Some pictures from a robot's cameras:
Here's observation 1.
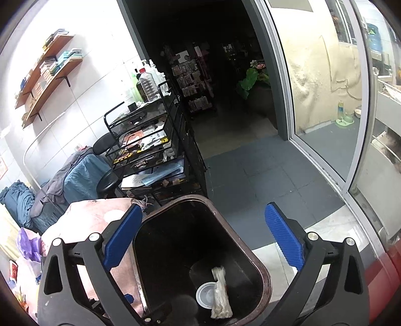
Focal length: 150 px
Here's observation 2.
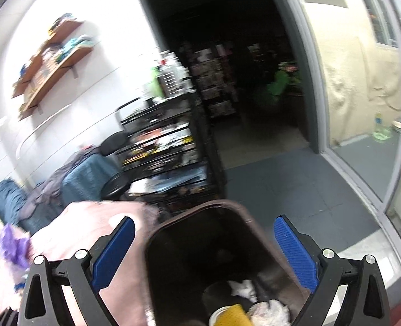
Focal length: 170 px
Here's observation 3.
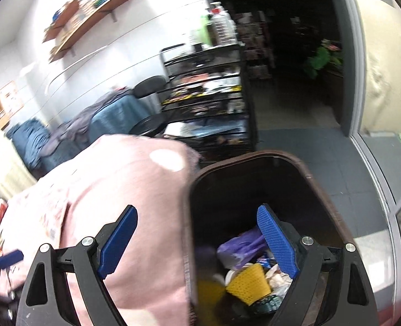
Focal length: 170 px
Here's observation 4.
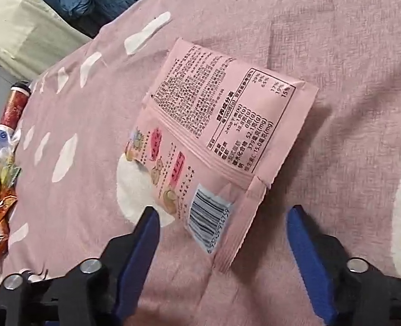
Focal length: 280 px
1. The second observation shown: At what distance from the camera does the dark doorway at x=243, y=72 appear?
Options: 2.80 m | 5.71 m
2.80 m
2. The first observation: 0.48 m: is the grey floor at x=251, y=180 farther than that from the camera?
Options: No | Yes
Yes
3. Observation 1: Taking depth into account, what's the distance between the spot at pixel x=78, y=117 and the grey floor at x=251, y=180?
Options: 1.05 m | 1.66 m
1.66 m
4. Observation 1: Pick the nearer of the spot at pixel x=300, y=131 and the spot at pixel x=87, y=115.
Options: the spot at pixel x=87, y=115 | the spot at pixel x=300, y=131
the spot at pixel x=87, y=115
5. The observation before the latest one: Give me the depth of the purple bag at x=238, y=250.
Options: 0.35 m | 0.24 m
0.35 m
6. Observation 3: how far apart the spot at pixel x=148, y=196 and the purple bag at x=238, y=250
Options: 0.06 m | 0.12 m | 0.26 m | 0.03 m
0.26 m
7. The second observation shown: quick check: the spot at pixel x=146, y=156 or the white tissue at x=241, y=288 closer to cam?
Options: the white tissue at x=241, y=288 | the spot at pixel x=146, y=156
the white tissue at x=241, y=288
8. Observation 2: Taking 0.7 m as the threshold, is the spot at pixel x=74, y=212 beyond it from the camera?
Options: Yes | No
No
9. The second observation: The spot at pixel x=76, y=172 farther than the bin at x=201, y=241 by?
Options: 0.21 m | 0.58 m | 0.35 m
0.58 m
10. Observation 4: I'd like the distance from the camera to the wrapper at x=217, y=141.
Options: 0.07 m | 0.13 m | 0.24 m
0.13 m
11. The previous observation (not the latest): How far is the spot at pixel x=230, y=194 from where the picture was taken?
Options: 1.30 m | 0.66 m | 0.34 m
0.34 m
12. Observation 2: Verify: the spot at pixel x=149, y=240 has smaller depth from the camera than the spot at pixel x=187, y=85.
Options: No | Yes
Yes
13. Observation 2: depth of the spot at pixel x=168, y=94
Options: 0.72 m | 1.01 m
0.72 m
